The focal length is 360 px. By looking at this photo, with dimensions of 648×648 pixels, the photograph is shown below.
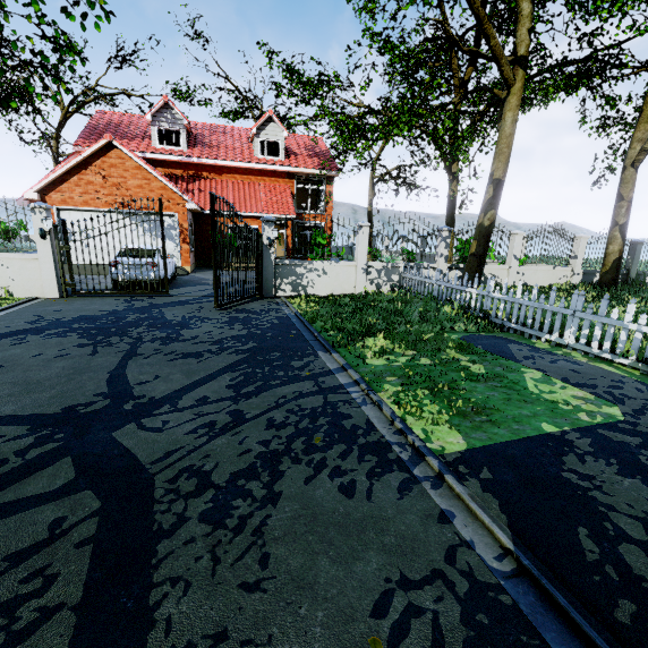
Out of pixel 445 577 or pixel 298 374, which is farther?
pixel 298 374

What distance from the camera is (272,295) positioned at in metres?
12.4

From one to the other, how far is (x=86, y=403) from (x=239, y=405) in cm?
175

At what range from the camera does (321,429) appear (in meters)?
3.87

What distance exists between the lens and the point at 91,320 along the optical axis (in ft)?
27.2

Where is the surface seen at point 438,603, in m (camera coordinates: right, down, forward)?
(0.66, 1.61, 2.01)

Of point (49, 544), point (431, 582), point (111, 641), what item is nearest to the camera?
point (111, 641)

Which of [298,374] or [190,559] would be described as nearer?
[190,559]

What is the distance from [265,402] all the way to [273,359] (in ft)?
5.41

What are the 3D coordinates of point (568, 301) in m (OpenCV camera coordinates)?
(7.30, -0.65, 10.70)

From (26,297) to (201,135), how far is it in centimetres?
1845

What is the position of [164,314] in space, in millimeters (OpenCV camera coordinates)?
(-3949, -224, 9114)

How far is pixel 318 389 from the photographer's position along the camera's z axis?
4.95 metres

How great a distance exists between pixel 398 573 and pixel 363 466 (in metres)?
1.11

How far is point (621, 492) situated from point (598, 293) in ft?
40.8

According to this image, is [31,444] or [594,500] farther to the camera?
[31,444]

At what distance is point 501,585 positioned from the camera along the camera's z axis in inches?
84.6

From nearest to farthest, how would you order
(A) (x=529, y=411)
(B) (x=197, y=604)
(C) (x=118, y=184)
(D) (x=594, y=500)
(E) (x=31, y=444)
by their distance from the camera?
(B) (x=197, y=604)
(D) (x=594, y=500)
(E) (x=31, y=444)
(A) (x=529, y=411)
(C) (x=118, y=184)

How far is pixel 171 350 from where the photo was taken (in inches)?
249

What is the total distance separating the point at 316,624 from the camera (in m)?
1.87

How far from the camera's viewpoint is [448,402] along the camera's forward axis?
15.0 feet

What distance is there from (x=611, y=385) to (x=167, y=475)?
19.1 feet

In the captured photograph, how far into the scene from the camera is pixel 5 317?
829 centimetres
